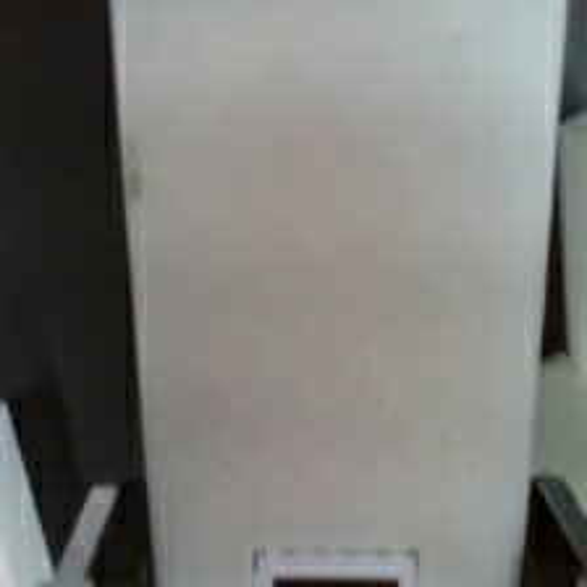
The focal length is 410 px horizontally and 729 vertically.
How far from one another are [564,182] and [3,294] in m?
0.338

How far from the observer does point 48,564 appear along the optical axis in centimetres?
27.7

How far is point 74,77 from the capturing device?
0.235 metres

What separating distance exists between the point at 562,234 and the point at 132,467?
28.4 cm

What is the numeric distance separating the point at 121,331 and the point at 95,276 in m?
0.024

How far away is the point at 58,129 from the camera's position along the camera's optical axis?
23.8 centimetres

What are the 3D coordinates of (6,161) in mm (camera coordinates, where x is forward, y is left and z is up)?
(239, 168, 41)

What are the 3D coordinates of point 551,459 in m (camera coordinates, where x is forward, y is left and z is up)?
(0.278, -0.170, -0.064)

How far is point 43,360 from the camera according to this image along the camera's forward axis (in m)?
0.257

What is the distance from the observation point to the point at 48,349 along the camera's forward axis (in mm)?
256

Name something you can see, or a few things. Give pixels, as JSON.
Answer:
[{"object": "long flat white panel", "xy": [328, 263]}]

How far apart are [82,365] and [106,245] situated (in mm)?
47

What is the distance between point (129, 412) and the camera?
26.7 cm

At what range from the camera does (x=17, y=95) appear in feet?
0.769

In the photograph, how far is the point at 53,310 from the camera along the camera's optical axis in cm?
25.3
